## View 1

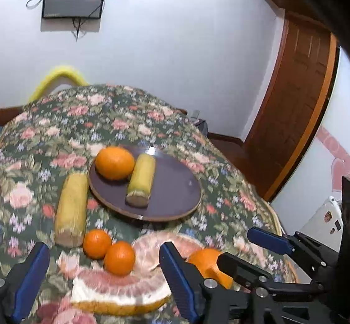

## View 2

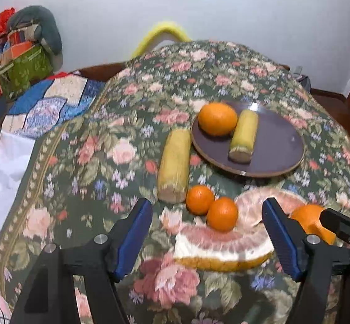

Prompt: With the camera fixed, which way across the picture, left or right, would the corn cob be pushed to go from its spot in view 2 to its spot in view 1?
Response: Left.

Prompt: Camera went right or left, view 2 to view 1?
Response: Right.

